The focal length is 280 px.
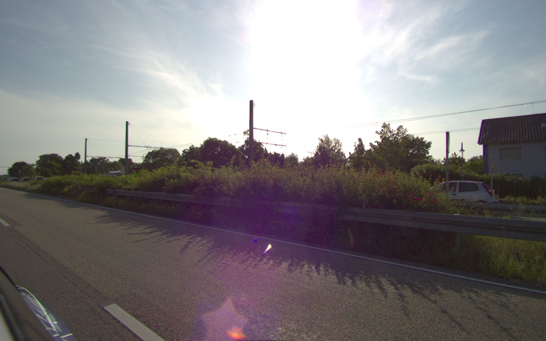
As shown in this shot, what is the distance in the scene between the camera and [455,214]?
5878mm

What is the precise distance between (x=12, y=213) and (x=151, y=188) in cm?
544

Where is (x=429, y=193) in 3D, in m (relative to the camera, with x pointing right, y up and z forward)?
(3.22, -0.46, 5.67)

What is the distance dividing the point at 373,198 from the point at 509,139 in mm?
34748

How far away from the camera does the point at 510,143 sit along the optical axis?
3108 cm

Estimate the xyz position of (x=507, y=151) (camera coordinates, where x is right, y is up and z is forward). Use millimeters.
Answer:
(26405, 1909, 31430)

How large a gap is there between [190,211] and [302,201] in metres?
4.88

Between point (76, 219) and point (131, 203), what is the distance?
107 inches

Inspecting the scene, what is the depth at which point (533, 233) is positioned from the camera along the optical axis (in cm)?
428

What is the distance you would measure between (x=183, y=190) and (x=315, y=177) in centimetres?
528

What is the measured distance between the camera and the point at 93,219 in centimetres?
979

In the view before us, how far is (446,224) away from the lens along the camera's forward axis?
500cm

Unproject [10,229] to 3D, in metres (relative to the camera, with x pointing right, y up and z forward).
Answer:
(-7.24, -1.64, 7.96)

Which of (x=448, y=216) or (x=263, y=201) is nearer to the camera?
(x=448, y=216)

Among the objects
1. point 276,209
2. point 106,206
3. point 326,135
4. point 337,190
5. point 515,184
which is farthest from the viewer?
point 326,135

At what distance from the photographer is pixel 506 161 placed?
102ft

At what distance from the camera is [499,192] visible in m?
11.9

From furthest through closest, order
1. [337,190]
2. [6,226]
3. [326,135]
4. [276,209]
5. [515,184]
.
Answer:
[326,135]
[515,184]
[6,226]
[276,209]
[337,190]

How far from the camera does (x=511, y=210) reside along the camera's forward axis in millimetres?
7083

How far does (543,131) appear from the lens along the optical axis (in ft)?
98.5

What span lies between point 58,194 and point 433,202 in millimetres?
22869

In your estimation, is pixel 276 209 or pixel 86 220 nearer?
pixel 276 209

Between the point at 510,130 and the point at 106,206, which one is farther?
the point at 510,130
